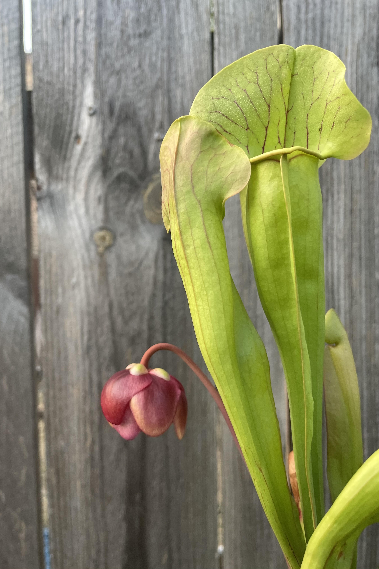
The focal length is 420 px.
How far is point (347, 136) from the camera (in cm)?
20.4
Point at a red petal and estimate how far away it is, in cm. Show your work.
Location: (155, 405)
Endpoints: (144, 432), (171, 377)
Span in the image = sqrt((171 - 144)**2 + (432 - 377)**2) = 61 px
Real span ~ 3.4 cm
Distance from the camera = focal length * real span / span in the image = 420 * 3.4 / 61 = 23.4 cm
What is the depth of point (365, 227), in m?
0.34
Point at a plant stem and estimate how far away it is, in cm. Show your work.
Location: (198, 374)
Endpoints: (158, 343), (244, 461)
Span in the image = sqrt((244 - 158)**2 + (461 - 343)**2) = 146 px
Real span ~ 8.3 cm
Distance from the camera = focal length * real span / span in the image = 420 * 8.3 / 146 = 23.9 cm
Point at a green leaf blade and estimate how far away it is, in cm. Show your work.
Location: (225, 308)
Endpoints: (180, 120), (290, 564)
Span in the image = sqrt((290 - 180)**2 + (564 - 120)**2) = 457 px
Real span ~ 21.9 cm
Distance from the camera = focal length * real span / span in the image = 420 * 21.9 / 457 = 20.1 cm
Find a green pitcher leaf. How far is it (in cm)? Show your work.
Location: (305, 134)
Endpoints: (278, 45), (309, 534)
Span in the image = sqrt((309 - 278)**2 + (534 - 45)**2) = 490 px
Real span ~ 24.2 cm
Distance from the camera = focal length * real span / span in the image = 420 * 24.2 / 490 = 20.7 cm
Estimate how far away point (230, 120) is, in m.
0.21
